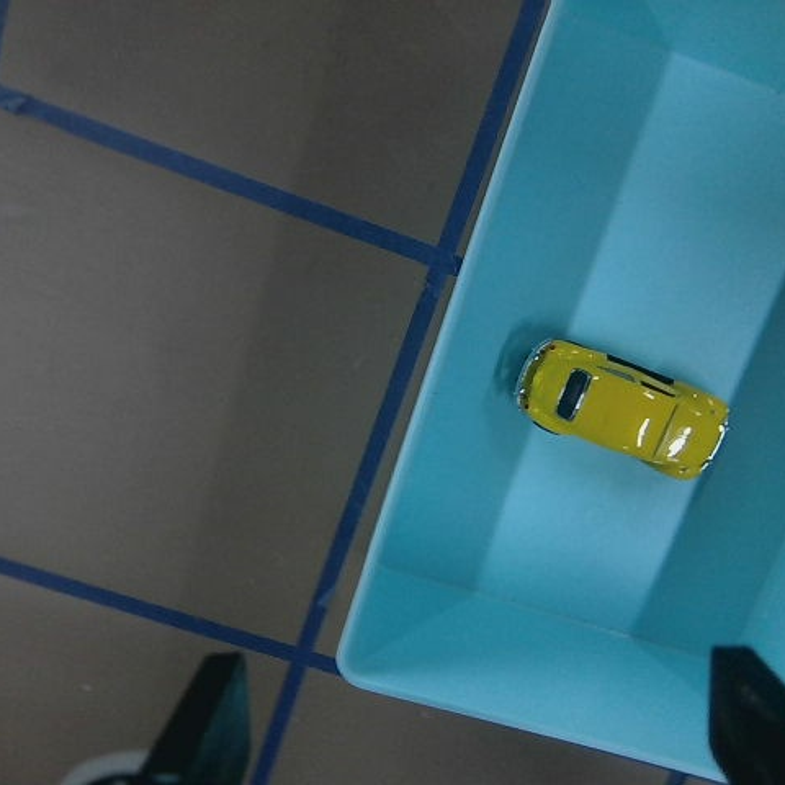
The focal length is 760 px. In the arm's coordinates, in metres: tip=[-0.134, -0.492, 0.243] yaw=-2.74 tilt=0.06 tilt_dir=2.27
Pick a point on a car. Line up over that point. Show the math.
Car: at (579, 391)
Going straight down, the gripper lands at: (431, 421)
Gap right in the picture ≈ 0.070 m
Gap up in the picture ≈ 0.020 m
Picture right, in the arm's axes = (cos(yaw), sin(yaw)) = (cos(-2.74), sin(-2.74)) = (-0.920, -0.391)
Picture up, in the arm's axes = (-sin(yaw), cos(yaw)) = (0.391, -0.920)
Move = gap right × picture right + gap up × picture up = 0.070 × (-0.920, -0.391) + 0.020 × (0.391, -0.920) = (-0.057, -0.046) m
New position = tip + move = (-0.134, -0.492) + (-0.057, -0.046) = (-0.191, -0.538) m
Length of the move = √((-0.057)² + (-0.046)²) = 0.073 m
Lined up before the move (within 0.02 m)? 0.073 ≥ 0.02, so no
